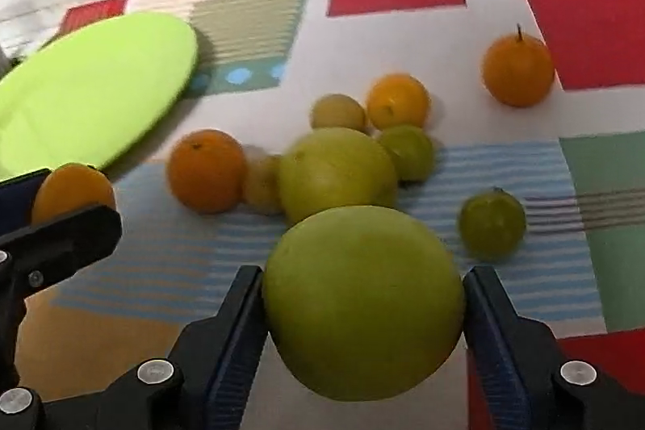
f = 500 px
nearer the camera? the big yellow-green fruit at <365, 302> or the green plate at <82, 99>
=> big yellow-green fruit
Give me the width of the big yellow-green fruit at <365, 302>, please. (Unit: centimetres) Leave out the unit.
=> 4.3
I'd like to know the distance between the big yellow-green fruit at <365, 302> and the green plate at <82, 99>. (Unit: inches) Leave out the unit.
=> 12.7
